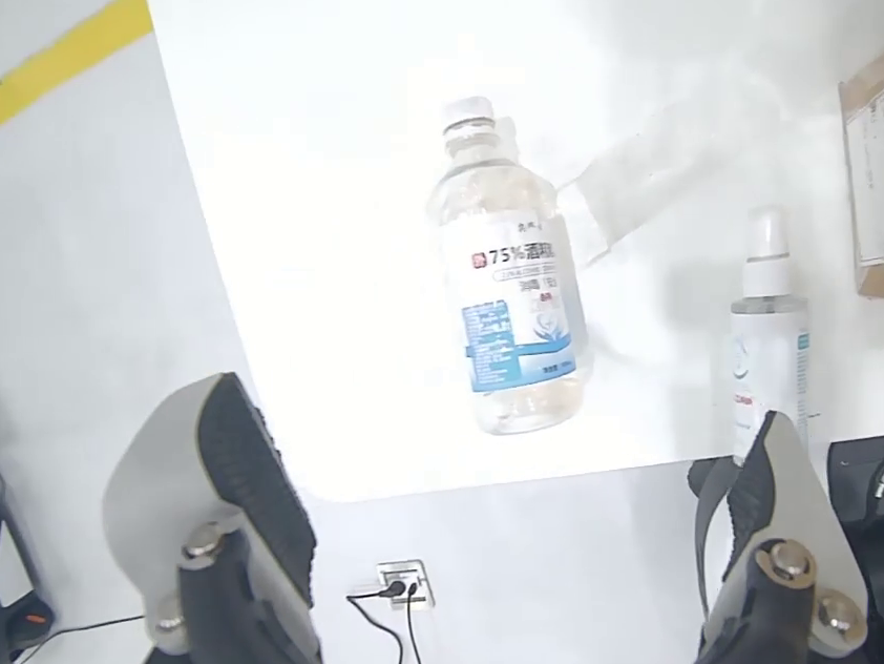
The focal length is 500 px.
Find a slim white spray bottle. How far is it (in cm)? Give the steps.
Location: (770, 326)
Endpoints: (730, 331), (809, 331)
Size in the image = 809 − 730 = 79 px
True size ≈ 3.9 cm
Depth = focal length × true size ÷ size in the image = 500 × 3.9 ÷ 79 = 24.7 cm
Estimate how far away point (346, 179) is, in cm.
32.4
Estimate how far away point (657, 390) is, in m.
0.313
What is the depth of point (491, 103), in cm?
29.5
